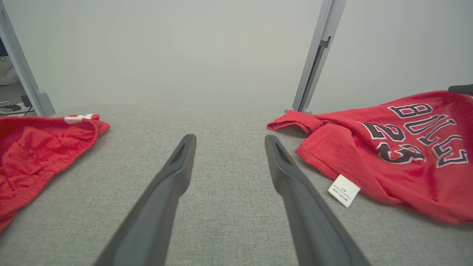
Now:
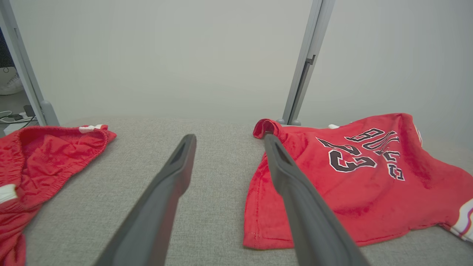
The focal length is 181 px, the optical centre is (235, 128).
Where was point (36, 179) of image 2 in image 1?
[13, 180]
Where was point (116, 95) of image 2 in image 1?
[114, 83]
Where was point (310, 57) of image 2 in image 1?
[325, 39]
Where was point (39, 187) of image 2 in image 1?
[16, 189]
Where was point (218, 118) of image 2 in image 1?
[223, 107]
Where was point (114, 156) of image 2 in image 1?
[106, 151]
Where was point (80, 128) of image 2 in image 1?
[66, 118]
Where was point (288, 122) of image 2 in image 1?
[298, 111]
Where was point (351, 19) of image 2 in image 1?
out of view
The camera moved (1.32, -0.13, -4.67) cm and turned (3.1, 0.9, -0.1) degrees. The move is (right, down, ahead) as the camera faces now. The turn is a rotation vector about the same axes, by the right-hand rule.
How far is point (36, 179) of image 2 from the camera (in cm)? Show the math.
In image 1: (13, 180)
Lens distortion: too large to triangulate
Estimated depth ≈ 22.1 cm
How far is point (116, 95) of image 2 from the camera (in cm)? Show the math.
In image 1: (114, 83)
Lens distortion: small
With the camera's turn undone = (114, 83) rotated by (-3.1, -0.9, 0.1) degrees = (111, 93)
Disparity in x = 111 − 116 = -5 px, too small to triangulate
Estimated depth ≈ 68.7 cm
